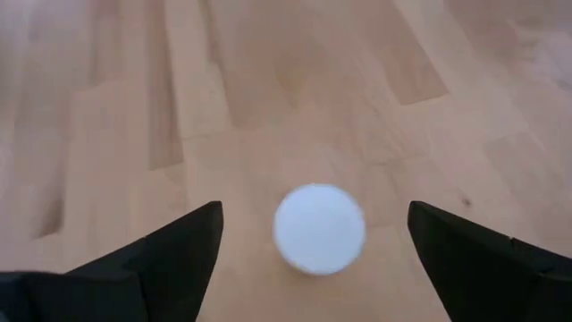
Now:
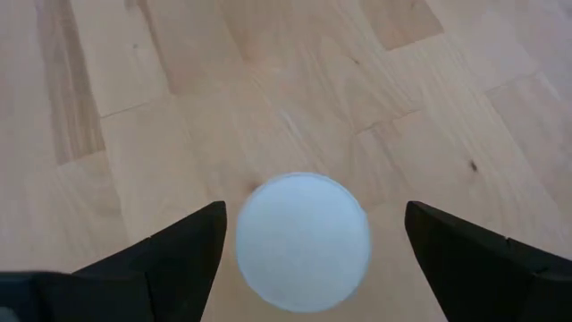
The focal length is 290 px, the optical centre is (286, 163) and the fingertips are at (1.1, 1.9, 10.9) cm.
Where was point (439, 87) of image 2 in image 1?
[442, 137]
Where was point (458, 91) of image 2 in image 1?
[457, 142]
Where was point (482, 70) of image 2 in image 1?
[480, 126]
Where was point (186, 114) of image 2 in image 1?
[243, 142]
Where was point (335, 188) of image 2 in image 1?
[344, 197]
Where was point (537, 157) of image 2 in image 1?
[525, 200]
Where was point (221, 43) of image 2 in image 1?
[273, 92]
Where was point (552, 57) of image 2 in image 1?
[543, 120]
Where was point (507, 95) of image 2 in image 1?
[500, 148]
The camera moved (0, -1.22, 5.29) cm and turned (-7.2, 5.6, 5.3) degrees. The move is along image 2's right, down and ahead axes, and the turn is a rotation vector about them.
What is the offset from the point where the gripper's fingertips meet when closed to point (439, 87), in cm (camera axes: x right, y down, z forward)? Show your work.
In image 1: (442, 137)
Lens distortion: small
With the camera's turn undone = (442, 137) rotated by (7.2, -5.6, -5.3) degrees = (406, 89)
Shift in x = 406 - 439 = -33 px
Pixels from centre = 406 - 286 = 120 px
Depth = (focal length × move right - pixels from centre × move ahead) / shift = (290 × 0 - 120 × 5.29) / (-33) = (0 - 634.8) / (-33) = -634.8 / (-33) = 19.2 cm
Right of the camera = (x - centre x) × depth / focal length = (439 - 286) × 19.2 / 290 = 10.1 cm
Down from the camera = (y - centre y) × depth / focal length = (87 - 163) × 19.2 / 290 = -5.0 cm
Offset = (right, down, depth) - fingertips = (10.1, -5.0, 19.2) - (1.1, 1.9, 10.9) = (9.0, -6.9, 8.3) cm
If I closed now, would that point be between the fingertips? no
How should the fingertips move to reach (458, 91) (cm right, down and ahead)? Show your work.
In image 1: (457, 142)
Lens distortion: small
With the camera's turn undone = (457, 142) rotated by (7.2, -5.6, -5.3) degrees = (420, 93)
Shift in x = 420 - 458 = -38 px
Pixels from centre = 420 - 286 = 134 px
Depth = (focal length × move right - pixels from centre × move ahead) / shift = (290 × 0 - 134 × 5.29) / (-38) = (0 - 708.86) / (-38) = -708.86 / (-38) = 18.7 cm
Right of the camera = (x - centre x) × depth / focal length = (458 - 286) × 18.7 / 290 = 11.1 cm
Down from the camera = (y - centre y) × depth / focal length = (91 - 163) × 18.7 / 290 = -4.6 cm
Offset = (right, down, depth) - fingertips = (11.1, -4.6, 18.7) - (1.1, 1.9, 10.9) = (10.0, -6.5, 7.8) cm
If I closed now, would that point be between the fingertips? no
